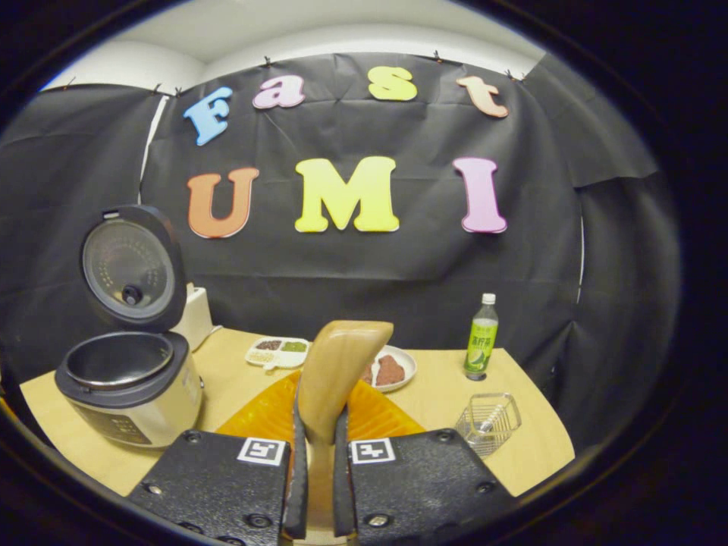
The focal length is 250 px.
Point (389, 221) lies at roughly 80.8 centimeters from the camera.
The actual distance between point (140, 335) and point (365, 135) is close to 94.4 centimeters.
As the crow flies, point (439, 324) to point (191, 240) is 100.1 centimeters.
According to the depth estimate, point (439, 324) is 82.4 centimeters from the camera.
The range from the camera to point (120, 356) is 23.9 centimeters.
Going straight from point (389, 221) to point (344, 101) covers 58.1 centimeters.
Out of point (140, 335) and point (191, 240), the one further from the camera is point (191, 240).
